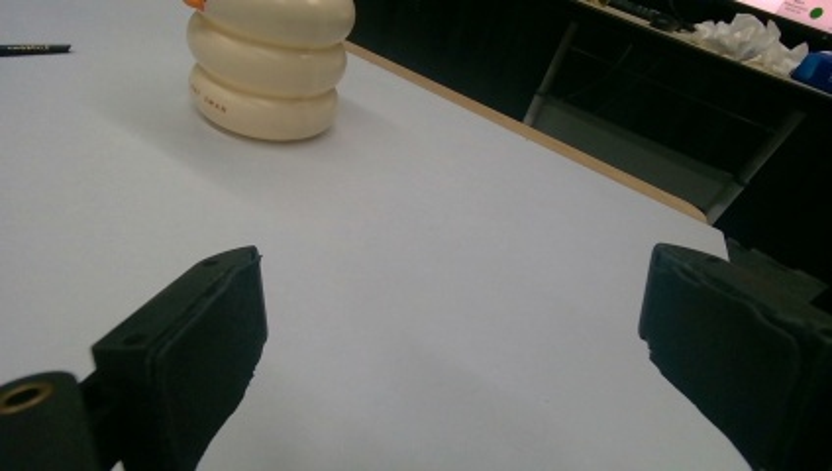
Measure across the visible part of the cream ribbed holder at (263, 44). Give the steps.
Actual size ~ 9.9 cm
Edge pixels: (193, 70), (344, 70)
Size in the image = 344 - 193 = 151 px
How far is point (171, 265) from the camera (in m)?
0.19
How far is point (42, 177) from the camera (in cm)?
21.2
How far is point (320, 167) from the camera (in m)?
0.29
